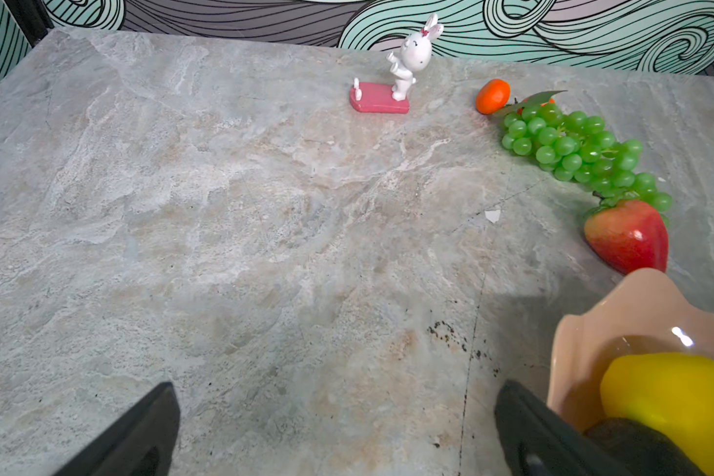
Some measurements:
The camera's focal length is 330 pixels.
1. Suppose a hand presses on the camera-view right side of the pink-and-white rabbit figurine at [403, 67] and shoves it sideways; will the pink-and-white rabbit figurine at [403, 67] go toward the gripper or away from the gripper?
Toward the gripper
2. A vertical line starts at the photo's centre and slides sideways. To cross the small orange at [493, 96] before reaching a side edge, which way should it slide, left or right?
Right
